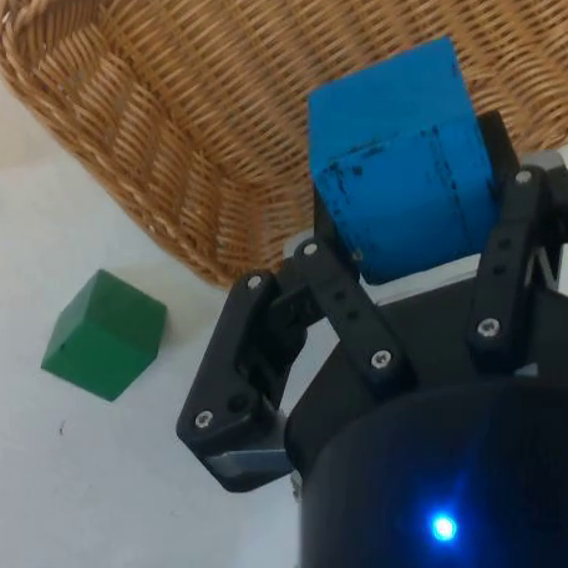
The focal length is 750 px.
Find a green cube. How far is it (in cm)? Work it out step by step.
Position in the image: (106, 335)
Edges: (82, 387), (132, 286)
Span in the image = sqrt((132 - 82)^2 + (387 - 286)^2) = 113 px
Physical span: about 6.8 cm
Depth = focal length * physical span / span in the image = 750 * 6.8 / 113 = 45.1 cm
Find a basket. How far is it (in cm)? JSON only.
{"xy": [224, 94], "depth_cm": 38.7}
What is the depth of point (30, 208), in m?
0.442
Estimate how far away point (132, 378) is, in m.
0.460
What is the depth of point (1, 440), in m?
0.562
